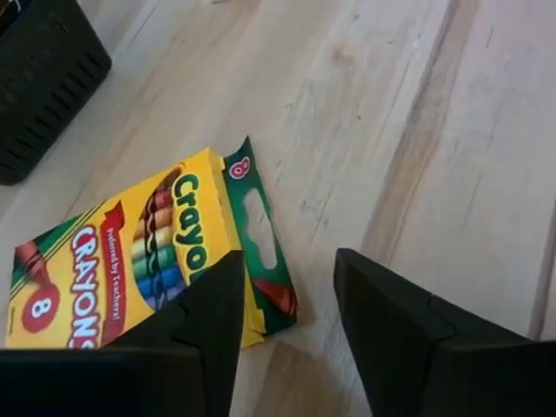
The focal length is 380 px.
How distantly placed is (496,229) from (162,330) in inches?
3.47

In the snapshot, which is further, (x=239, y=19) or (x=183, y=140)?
(x=239, y=19)

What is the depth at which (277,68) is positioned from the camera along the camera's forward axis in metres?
0.16

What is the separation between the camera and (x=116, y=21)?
0.23 m

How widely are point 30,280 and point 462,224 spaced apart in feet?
0.51

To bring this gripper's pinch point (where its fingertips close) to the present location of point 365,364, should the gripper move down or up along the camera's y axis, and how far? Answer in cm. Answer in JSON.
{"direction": "down", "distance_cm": 2.0}

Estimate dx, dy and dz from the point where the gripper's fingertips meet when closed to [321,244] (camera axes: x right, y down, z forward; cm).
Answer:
(0.7, -0.7, 0.9)

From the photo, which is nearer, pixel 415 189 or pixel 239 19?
pixel 415 189

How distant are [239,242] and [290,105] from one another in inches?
2.35

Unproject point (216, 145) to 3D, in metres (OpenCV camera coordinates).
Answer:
(-0.025, -0.026, 0.154)

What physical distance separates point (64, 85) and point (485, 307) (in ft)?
0.67

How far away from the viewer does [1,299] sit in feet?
0.53

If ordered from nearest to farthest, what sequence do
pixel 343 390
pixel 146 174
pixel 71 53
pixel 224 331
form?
pixel 224 331 < pixel 343 390 < pixel 146 174 < pixel 71 53

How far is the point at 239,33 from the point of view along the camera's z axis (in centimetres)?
18.1

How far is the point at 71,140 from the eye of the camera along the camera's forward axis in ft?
0.64

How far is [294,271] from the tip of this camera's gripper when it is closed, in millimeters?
8

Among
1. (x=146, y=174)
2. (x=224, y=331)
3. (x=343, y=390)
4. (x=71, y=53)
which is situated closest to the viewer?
(x=224, y=331)

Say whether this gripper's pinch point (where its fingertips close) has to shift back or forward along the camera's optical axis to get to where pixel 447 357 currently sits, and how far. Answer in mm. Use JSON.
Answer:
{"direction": "back", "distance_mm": 49}

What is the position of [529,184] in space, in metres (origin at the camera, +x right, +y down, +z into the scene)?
(0.068, -0.006, 0.104)

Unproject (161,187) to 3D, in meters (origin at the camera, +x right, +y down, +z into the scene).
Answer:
(-0.043, -0.008, 0.140)

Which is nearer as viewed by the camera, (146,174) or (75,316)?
(75,316)

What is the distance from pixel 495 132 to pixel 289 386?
95mm

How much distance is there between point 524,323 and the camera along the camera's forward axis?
91 millimetres

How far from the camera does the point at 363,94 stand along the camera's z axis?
0.453ft

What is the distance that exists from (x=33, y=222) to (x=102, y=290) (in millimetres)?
77

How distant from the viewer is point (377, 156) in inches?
4.90

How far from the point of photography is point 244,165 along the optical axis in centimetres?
14.0
